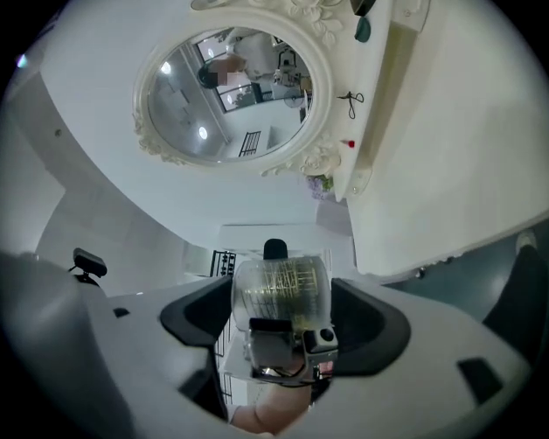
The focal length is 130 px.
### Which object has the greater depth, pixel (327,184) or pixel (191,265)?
Of pixel (327,184) and pixel (191,265), the camera is farther from pixel (191,265).

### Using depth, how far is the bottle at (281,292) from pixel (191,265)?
The distance of the bottle at (281,292) from pixel (191,265) is about 188.5 inches.

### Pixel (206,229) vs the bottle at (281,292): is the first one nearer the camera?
no

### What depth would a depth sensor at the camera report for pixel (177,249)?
The camera's distance to pixel (177,249) comes out to 148.2 inches.

